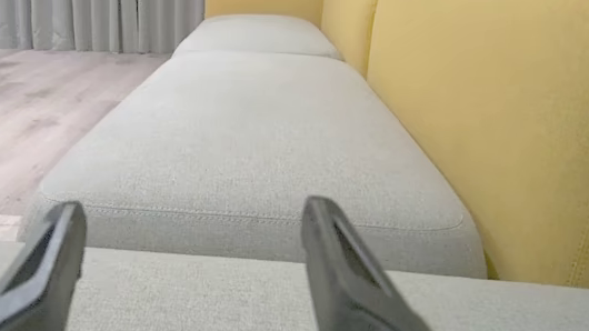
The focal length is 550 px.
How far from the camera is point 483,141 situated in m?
0.779

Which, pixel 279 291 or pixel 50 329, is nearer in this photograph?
pixel 50 329

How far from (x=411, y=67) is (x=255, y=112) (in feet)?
1.327

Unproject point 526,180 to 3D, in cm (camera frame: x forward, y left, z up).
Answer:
(66.8, -25.3, -1.7)

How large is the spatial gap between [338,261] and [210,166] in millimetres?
610

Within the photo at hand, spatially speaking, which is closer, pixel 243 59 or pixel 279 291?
pixel 279 291

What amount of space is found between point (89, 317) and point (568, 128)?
1.647 ft

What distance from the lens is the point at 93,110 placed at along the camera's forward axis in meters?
2.182

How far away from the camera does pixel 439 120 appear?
0.964 metres

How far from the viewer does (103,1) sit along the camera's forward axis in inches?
136.24

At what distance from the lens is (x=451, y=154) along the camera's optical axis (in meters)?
0.884

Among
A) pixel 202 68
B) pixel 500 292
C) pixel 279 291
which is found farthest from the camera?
pixel 202 68

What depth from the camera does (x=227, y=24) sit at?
2.178m

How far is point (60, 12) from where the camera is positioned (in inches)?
136.23

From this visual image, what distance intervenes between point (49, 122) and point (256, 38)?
844 millimetres

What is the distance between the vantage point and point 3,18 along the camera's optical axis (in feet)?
11.283

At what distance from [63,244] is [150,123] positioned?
76.3cm

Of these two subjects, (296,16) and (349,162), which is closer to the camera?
(349,162)

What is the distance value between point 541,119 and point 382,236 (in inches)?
8.32

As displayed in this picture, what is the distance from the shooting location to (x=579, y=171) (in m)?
0.594

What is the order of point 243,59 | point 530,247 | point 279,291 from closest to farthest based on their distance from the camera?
point 279,291 < point 530,247 < point 243,59

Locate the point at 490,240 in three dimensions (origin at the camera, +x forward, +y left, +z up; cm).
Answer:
(72.5, -23.5, -9.3)

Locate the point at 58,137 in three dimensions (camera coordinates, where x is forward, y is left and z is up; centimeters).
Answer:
(181.9, 82.6, 10.1)
